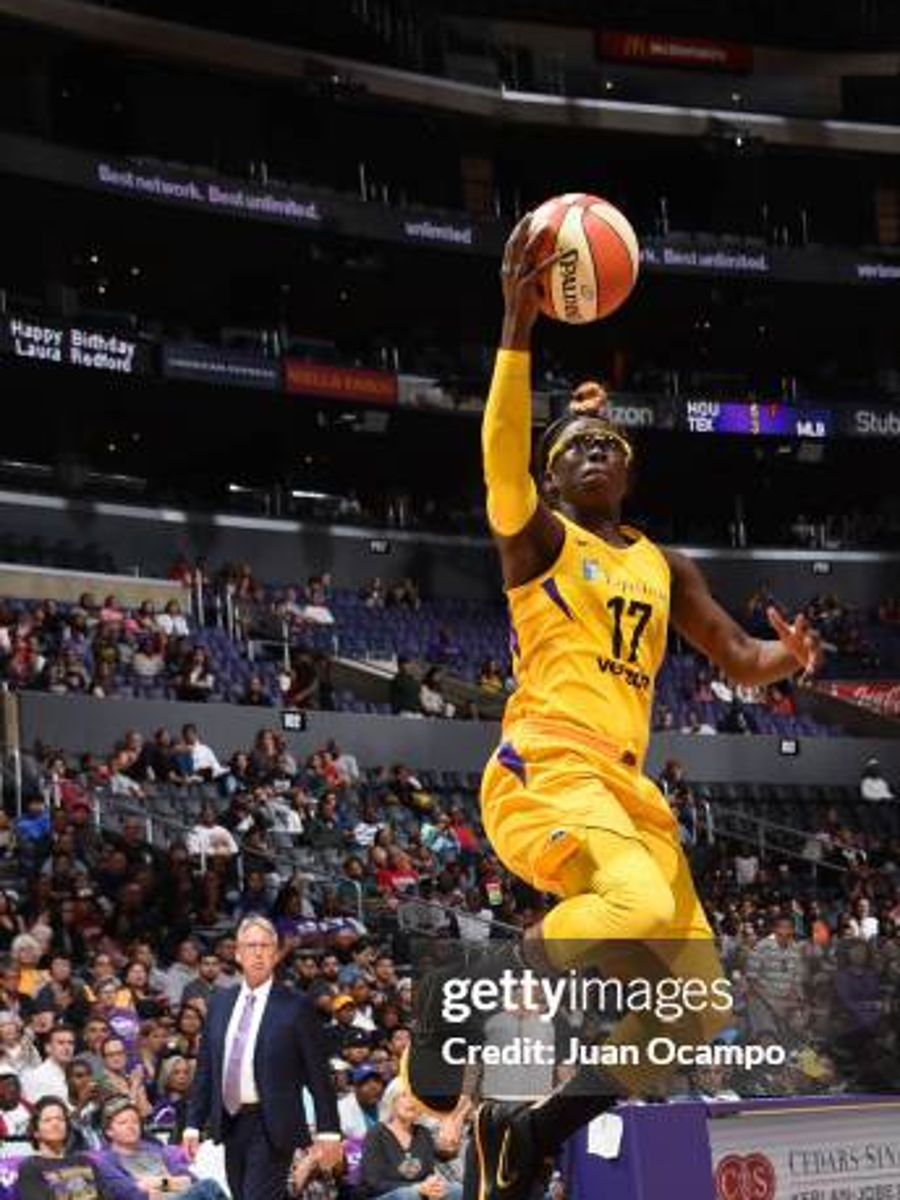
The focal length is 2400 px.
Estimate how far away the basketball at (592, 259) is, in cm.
656.2
